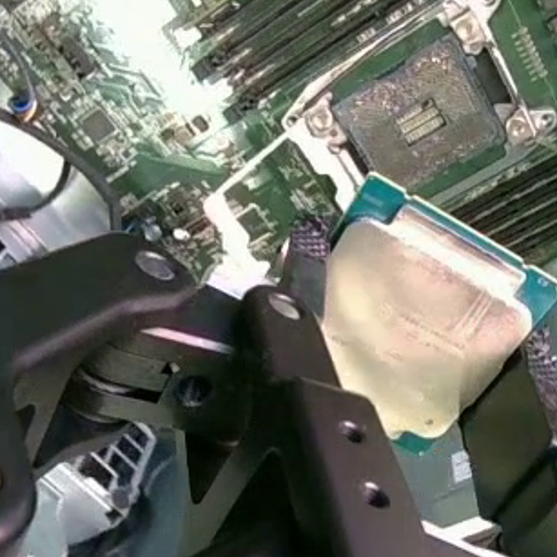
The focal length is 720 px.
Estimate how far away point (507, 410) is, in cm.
14.5
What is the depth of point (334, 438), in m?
0.084
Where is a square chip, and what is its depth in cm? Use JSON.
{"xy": [416, 122], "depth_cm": 31.0}
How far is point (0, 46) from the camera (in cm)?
29.7
